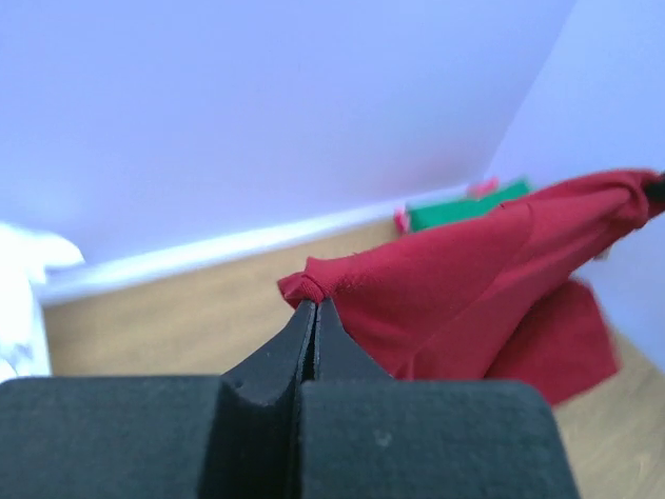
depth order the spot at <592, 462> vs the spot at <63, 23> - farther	The spot at <592, 462>
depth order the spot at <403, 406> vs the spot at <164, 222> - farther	The spot at <164, 222>
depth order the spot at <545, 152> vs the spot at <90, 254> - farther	The spot at <545, 152>
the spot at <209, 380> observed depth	3 centimeters
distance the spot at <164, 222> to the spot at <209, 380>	67 centimeters
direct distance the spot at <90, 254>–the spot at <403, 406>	70 centimeters
